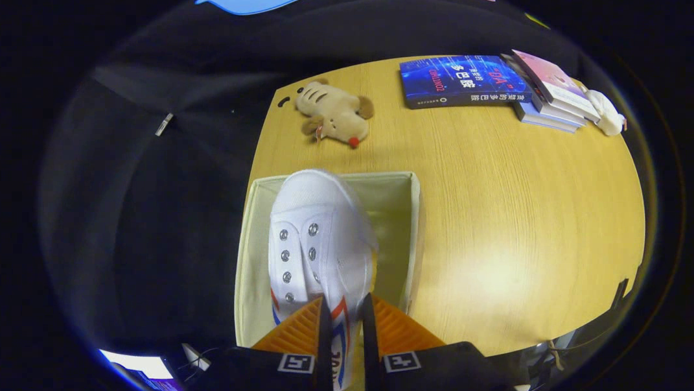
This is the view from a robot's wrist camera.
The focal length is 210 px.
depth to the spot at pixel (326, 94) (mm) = 419
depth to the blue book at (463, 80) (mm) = 321
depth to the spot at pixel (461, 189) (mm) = 315
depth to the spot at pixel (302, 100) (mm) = 464
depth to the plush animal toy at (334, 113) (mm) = 389
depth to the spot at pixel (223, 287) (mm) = 683
